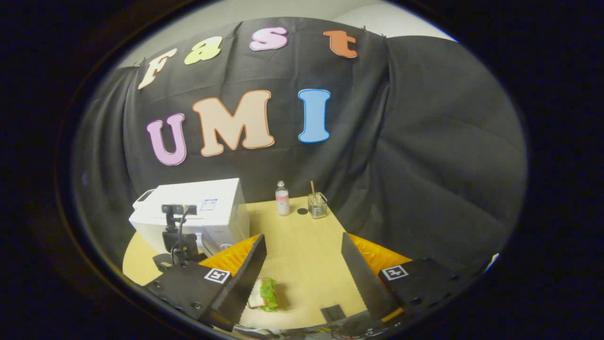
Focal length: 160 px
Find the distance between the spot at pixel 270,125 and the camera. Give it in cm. Approximately 65.1 cm.
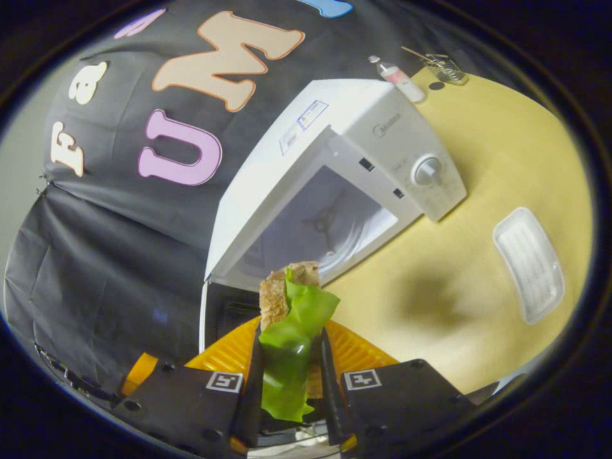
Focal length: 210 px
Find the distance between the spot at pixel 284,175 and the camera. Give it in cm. Approximately 21.6 cm.
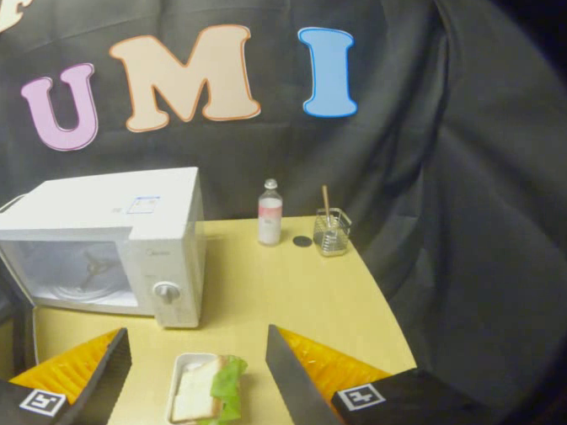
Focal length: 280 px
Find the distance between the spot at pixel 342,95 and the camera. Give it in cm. Approximately 67.8 cm.
